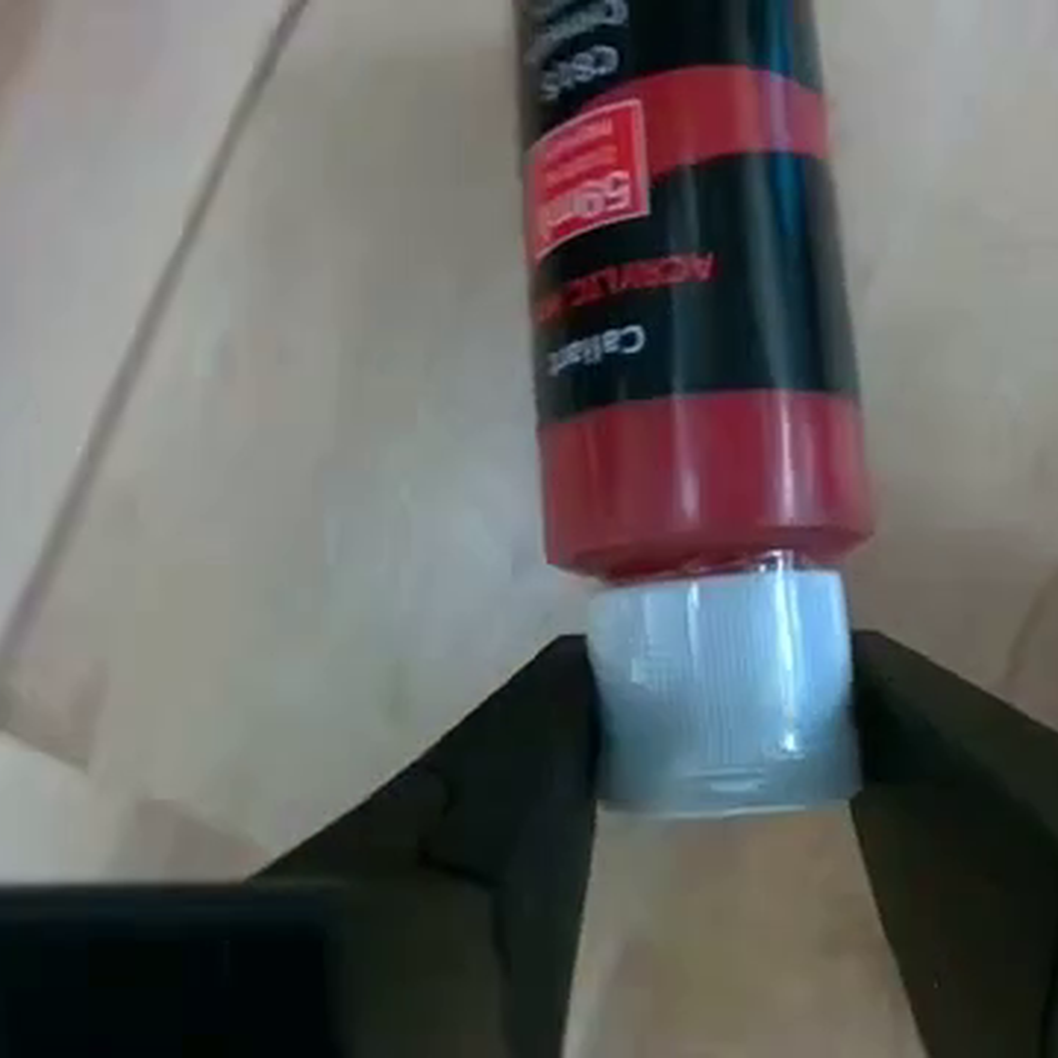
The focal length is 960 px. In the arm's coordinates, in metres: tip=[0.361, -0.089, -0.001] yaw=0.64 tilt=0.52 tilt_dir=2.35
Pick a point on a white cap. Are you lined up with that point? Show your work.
White cap: at (715, 648)
Where the gripper would land: (739, 685)
Gap right in the image ≈ -0.002 m
Gap up in the image ≈ 0.004 m
Image right, in the arm's axes = (cos(yaw), sin(yaw)) = (cos(0.64), sin(0.64)) = (0.802, 0.597)
Image up, in the arm's axes = (-sin(yaw), cos(yaw)) = (-0.597, 0.802)
Move = gap right * image right + gap up * image up = -0.002 * (0.802, 0.597) + 0.004 * (-0.597, 0.802) = (-0.004, 0.002) m
New position = tip + move = (0.361, -0.089) + (-0.004, 0.002) = (0.357, -0.087) m
Length of the move = sqrt((-0.004)^2 + 0.002^2) = 0.004 m
Lined up (within 0.02 m)? 0.004 < 0.02, so yes
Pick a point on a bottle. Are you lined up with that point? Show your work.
Bottle: at (706, 509)
Where the gripper would land: (739, 685)
Gap right in the image ≈ -0.003 m
Gap up in the image ≈ 0.016 m
Image right, in the arm's axes = (cos(yaw), sin(yaw)) = (cos(0.64), sin(0.64)) = (0.802, 0.597)
Image up, in the arm's axes = (-sin(yaw), cos(yaw)) = (-0.597, 0.802)
Move = gap right * image right + gap up * image up = -0.003 * (0.802, 0.597) + 0.016 * (-0.597, 0.802) = (-0.012, 0.011) m
New position = tip + move = (0.361, -0.089) + (-0.012, 0.011) = (0.349, -0.078) m
Length of the move = sqrt((-0.012)^2 + 0.011^2) = 0.016 m
Lined up (within 0.02 m)? 0.016 < 0.02, so yes
